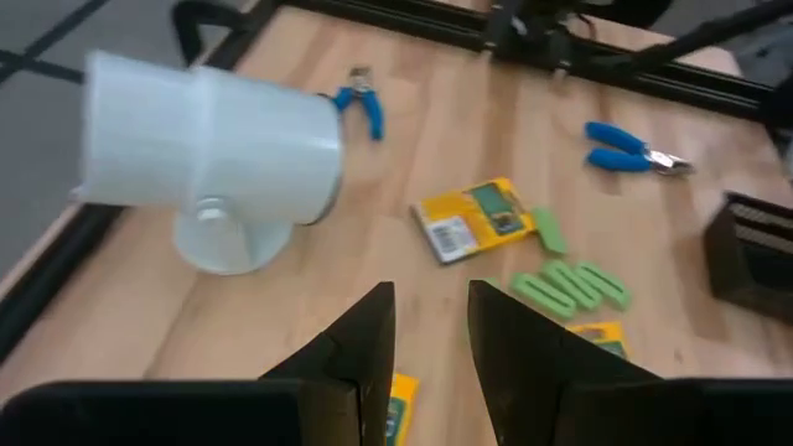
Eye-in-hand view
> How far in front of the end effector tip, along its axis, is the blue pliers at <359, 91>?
41.5 centimetres
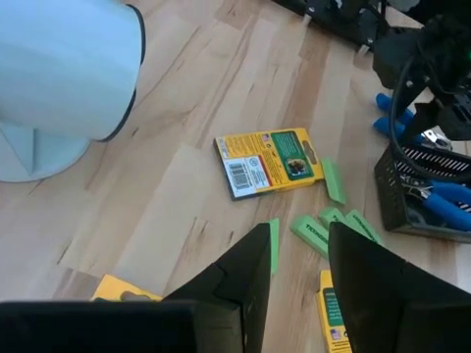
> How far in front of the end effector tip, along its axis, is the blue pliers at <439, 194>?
26.8 centimetres
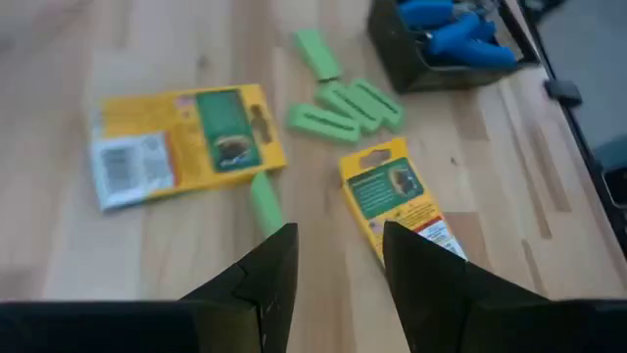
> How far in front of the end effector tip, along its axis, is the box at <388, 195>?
13.2 centimetres
